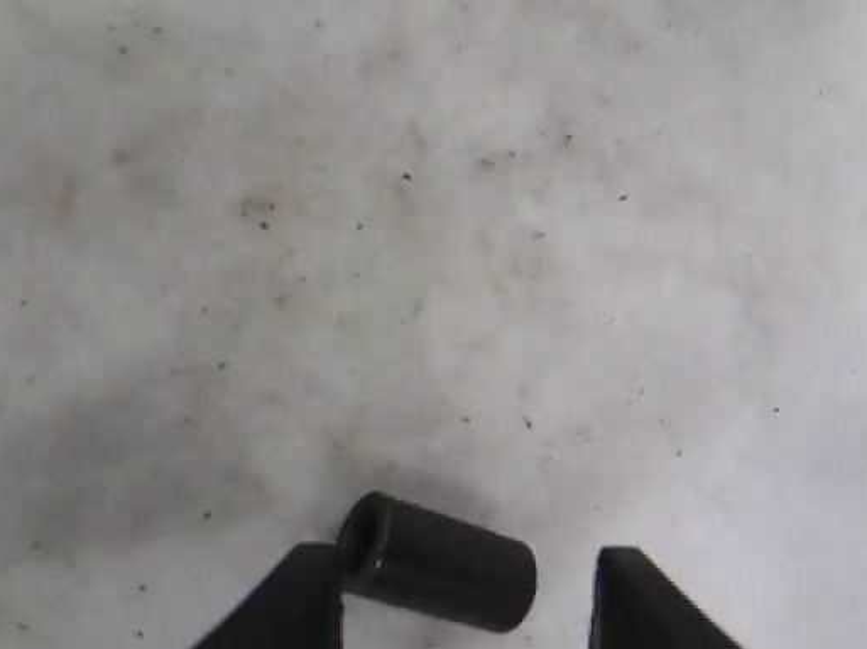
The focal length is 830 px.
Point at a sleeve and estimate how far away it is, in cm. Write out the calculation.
Location: (440, 563)
Edge pixels: (340, 534), (533, 598)
Span in the image = √((533 − 340)² + (598 − 534)²) = 203 px
Physical span ≈ 3.7 cm
Distance = focal length × physical span / span in the image = 830 × 3.7 / 203 = 15.1 cm
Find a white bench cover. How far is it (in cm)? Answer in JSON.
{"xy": [455, 201], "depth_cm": 16.2}
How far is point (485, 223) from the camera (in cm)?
16.5
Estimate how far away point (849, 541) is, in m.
0.223
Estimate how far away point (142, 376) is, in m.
0.133
